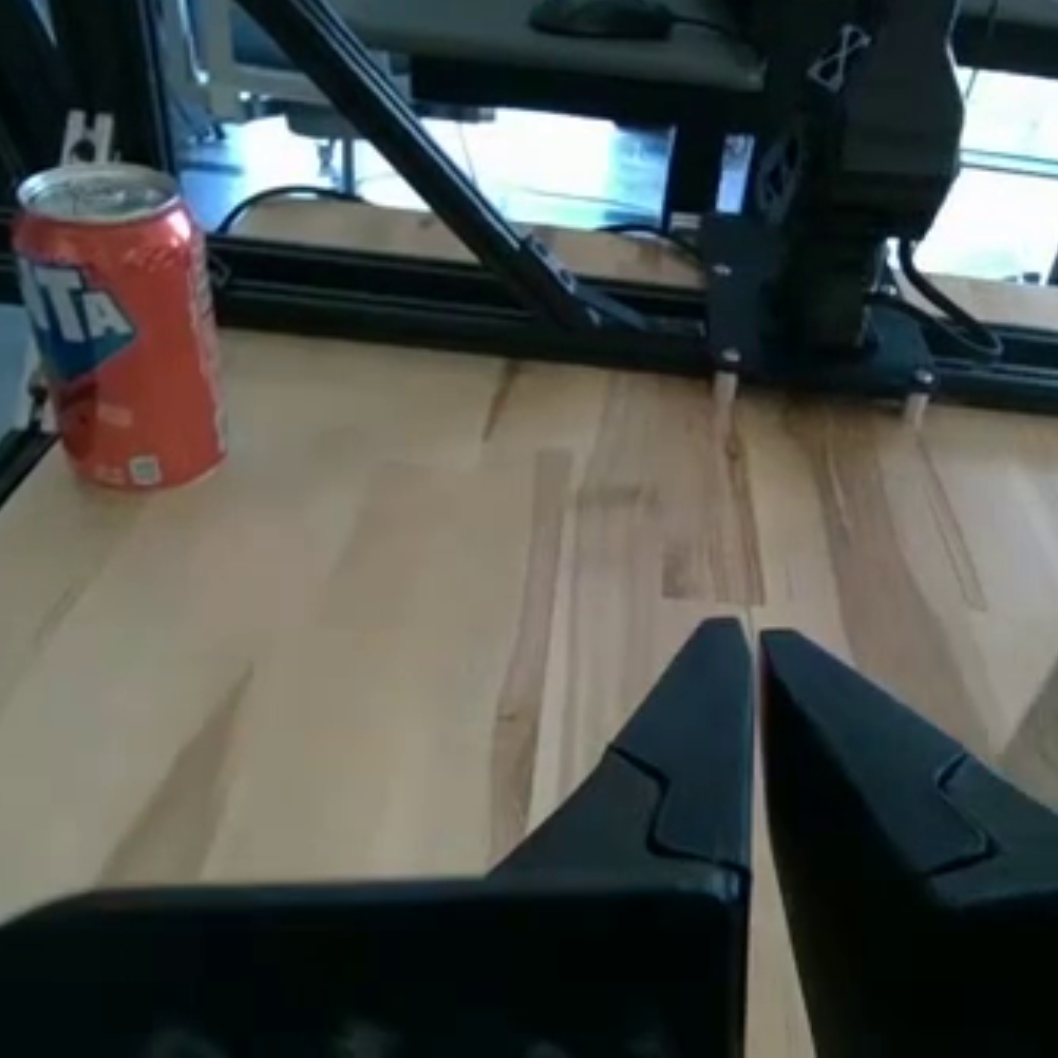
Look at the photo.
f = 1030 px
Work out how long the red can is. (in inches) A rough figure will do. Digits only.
5
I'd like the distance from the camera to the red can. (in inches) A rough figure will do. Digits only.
15
